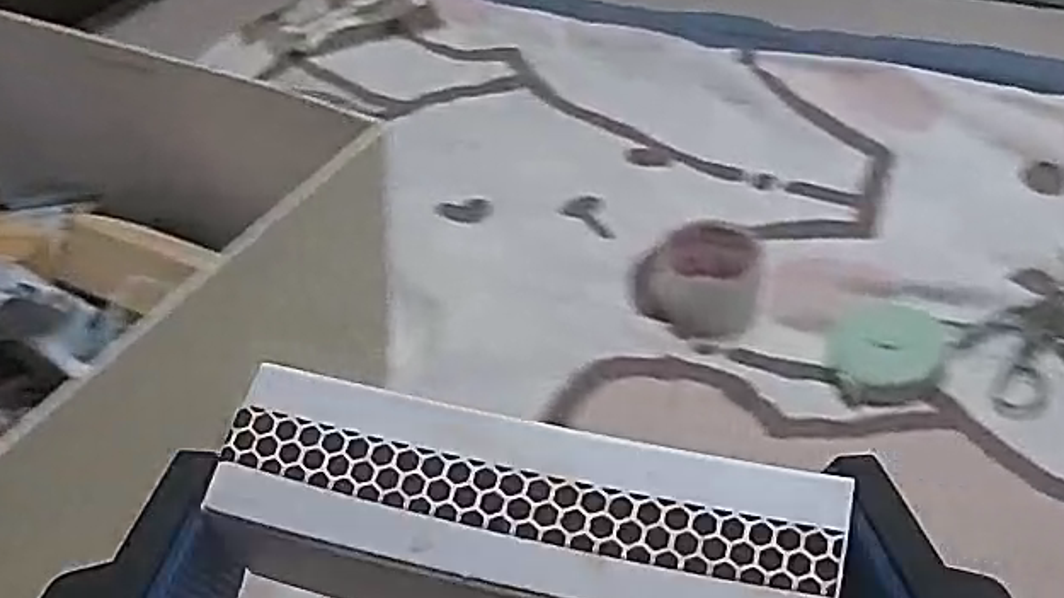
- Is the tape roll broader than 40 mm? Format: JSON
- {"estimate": true}
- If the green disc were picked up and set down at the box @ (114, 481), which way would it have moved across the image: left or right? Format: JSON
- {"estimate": "left"}
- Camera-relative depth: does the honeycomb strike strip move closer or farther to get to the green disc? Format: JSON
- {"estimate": "farther"}
